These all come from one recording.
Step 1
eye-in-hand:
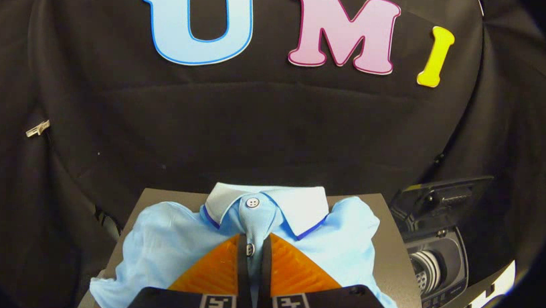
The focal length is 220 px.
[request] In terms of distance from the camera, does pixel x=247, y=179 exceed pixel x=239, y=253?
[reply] Yes.
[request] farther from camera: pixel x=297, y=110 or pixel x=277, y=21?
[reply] Pixel x=297, y=110.
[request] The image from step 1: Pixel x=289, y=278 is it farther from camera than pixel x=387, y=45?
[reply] No.
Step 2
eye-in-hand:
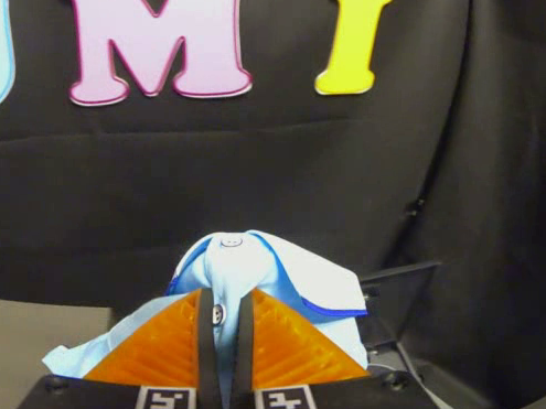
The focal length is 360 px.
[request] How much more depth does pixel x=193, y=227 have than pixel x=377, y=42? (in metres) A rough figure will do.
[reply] 0.13 metres.
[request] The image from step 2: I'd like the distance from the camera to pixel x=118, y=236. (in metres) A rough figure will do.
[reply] 0.80 metres.
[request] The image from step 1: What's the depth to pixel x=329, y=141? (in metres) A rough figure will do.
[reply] 0.78 metres.
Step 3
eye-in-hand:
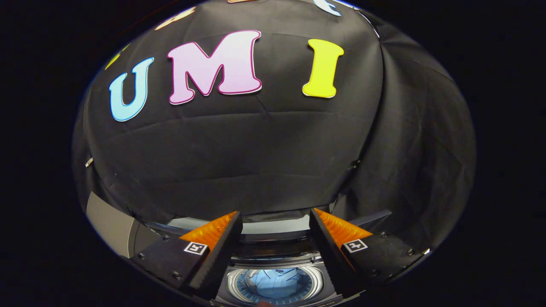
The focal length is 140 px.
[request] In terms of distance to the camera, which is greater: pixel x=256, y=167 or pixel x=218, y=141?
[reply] Pixel x=256, y=167.
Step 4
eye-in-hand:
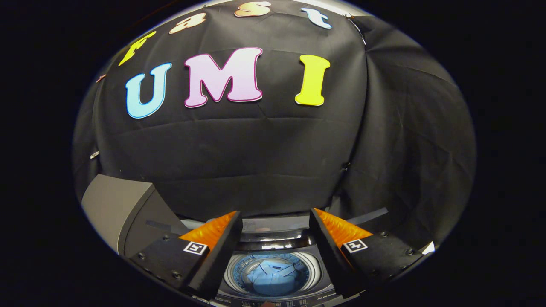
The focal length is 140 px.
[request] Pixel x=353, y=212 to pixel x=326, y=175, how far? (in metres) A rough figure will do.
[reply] 0.35 metres.
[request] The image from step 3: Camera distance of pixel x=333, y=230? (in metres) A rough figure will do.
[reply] 0.10 metres.
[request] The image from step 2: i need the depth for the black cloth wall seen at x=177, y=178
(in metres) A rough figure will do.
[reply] 0.75 metres.
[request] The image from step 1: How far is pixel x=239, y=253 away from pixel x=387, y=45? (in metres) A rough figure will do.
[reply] 0.77 metres.
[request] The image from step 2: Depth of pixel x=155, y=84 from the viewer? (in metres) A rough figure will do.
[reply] 0.63 metres.
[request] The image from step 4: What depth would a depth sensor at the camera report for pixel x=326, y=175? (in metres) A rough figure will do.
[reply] 0.83 metres.
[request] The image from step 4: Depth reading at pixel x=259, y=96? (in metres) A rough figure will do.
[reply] 0.55 metres.
